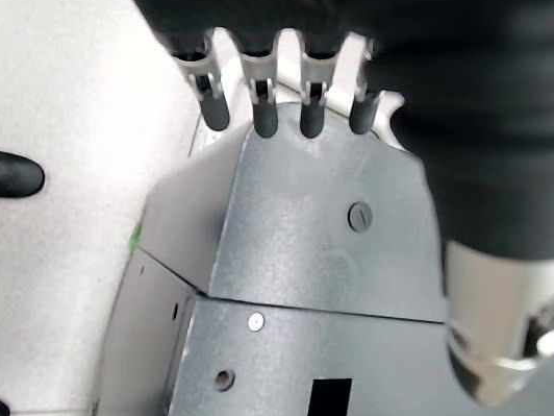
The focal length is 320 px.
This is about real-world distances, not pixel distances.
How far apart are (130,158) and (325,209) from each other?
1.523 ft

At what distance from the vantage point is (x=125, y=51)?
0.583m

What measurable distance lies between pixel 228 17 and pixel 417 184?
0.207 m

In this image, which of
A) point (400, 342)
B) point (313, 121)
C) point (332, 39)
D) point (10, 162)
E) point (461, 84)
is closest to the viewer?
point (461, 84)

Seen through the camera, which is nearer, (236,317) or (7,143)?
(236,317)

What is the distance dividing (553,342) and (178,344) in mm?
159

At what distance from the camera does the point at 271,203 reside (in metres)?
0.185

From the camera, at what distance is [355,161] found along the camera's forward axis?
0.218m

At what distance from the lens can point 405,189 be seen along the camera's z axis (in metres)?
0.237

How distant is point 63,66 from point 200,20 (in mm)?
587

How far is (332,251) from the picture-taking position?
0.201m

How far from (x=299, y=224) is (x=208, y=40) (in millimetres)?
112

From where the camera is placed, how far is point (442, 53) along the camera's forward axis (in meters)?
0.049

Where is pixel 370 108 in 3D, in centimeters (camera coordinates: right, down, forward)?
(4.2, -4.4, 14.7)

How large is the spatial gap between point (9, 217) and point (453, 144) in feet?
1.972

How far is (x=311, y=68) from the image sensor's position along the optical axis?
130 mm

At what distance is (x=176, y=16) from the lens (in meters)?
0.077

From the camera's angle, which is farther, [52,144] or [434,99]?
[52,144]

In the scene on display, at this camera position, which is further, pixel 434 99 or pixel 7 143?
pixel 7 143

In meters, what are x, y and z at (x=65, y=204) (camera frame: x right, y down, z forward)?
(-0.319, -0.003, 0.525)

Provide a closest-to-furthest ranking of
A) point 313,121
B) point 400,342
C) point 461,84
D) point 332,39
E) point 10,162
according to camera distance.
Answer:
point 461,84, point 332,39, point 313,121, point 400,342, point 10,162

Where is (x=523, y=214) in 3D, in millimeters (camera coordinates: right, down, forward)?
(42, 1, 53)

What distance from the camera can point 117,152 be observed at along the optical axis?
0.563 meters
